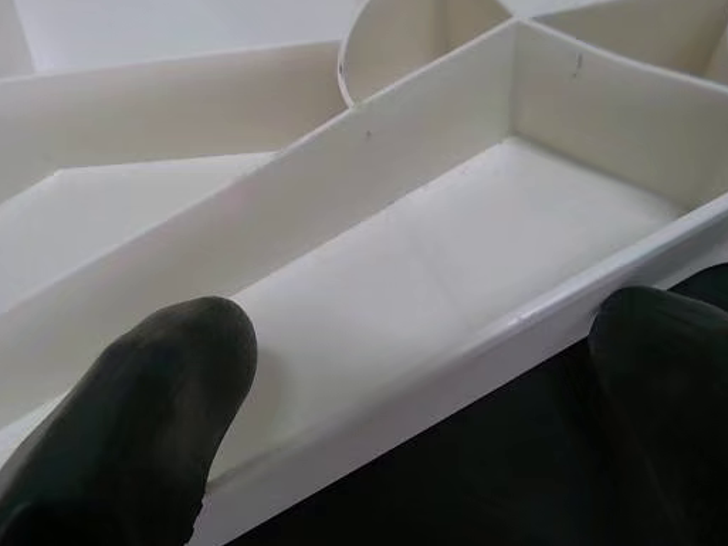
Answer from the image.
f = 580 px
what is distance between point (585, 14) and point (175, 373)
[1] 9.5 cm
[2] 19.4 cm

1

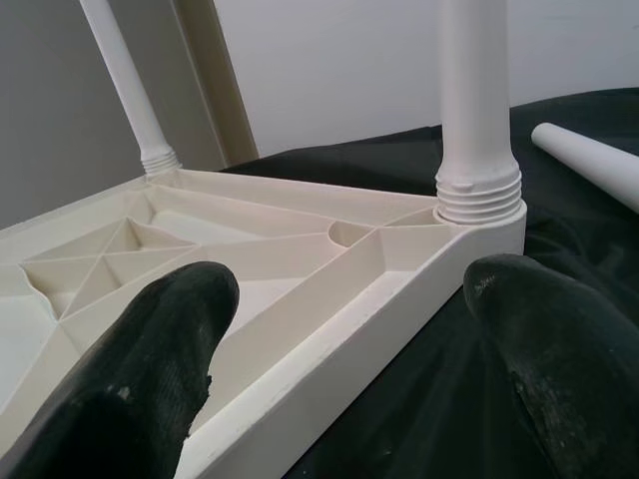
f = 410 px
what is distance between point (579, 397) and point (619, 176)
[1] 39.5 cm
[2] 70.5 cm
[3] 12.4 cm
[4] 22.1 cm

4

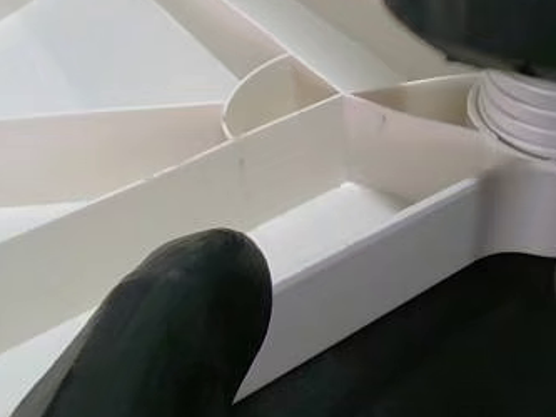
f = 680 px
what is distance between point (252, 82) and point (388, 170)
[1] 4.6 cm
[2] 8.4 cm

1

